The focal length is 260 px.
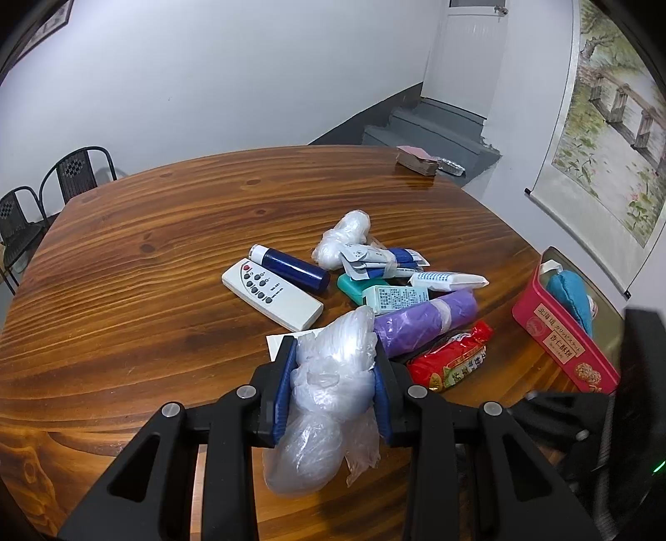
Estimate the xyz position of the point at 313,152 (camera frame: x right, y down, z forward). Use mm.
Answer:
(-38, -306, 574)

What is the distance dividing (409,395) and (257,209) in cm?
34.4

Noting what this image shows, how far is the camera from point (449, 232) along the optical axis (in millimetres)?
381

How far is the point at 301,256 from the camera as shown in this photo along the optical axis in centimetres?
29.5

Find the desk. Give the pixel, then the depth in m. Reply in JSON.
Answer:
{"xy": [125, 291], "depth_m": 0.223}

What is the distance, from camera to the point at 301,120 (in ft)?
4.990

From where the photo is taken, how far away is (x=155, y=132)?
3.800 ft

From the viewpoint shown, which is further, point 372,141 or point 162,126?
point 372,141

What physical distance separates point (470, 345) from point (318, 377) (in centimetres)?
17.8

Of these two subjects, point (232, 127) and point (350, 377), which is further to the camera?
point (232, 127)

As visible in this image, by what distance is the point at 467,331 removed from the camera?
21.8cm

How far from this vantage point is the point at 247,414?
6.9cm

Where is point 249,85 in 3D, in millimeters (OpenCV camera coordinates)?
(-495, -1204, 1209)

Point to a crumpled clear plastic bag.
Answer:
(329, 398)

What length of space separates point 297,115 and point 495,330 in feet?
5.762

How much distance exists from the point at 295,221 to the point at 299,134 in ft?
5.160

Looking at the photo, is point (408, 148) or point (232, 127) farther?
point (232, 127)

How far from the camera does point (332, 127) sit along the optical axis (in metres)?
1.641

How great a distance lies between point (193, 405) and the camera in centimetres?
15.9
